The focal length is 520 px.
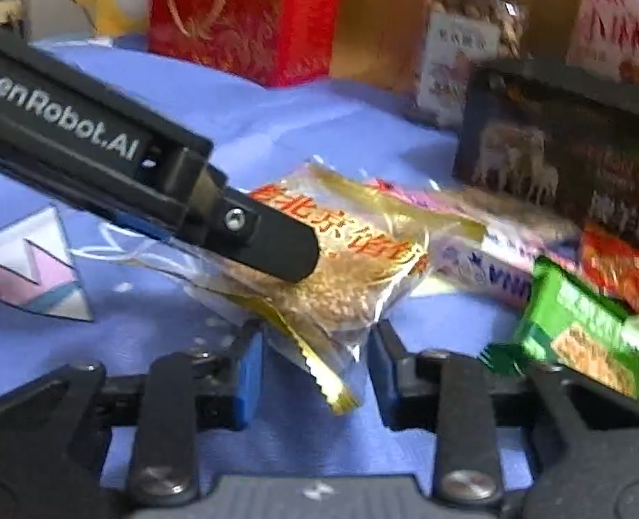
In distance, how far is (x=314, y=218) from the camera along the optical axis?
7.45 inches

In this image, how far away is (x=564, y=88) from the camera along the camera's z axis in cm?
28.1

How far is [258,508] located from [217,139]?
323 millimetres

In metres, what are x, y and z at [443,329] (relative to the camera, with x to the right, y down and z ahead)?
(0.053, 0.030, 0.216)

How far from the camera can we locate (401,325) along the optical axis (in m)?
0.217

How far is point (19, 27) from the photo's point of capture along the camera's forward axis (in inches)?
26.81

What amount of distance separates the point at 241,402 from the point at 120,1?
0.639 metres

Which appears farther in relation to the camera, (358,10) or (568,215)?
(358,10)

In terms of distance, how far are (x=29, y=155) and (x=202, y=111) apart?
339mm

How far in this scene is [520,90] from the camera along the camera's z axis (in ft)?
0.985

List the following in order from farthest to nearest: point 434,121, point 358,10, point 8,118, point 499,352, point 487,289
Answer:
point 358,10 → point 434,121 → point 487,289 → point 499,352 → point 8,118

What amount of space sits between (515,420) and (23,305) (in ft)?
0.651

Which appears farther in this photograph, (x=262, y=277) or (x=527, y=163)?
(x=527, y=163)

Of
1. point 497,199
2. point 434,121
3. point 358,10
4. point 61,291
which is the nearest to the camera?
point 61,291

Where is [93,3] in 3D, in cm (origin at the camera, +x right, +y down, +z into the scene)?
(-30.4, -33.5, 58.3)

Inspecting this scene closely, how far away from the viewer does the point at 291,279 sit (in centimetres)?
15.2

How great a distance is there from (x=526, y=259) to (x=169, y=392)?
18.8 centimetres

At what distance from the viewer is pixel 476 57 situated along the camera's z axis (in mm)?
410

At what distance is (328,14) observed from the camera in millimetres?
519

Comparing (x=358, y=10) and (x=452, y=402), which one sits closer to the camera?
(x=452, y=402)

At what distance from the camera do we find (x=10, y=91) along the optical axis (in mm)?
75

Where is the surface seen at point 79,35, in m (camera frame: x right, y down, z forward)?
(-0.322, -0.293, 0.593)

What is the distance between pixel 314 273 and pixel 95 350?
9.3 cm
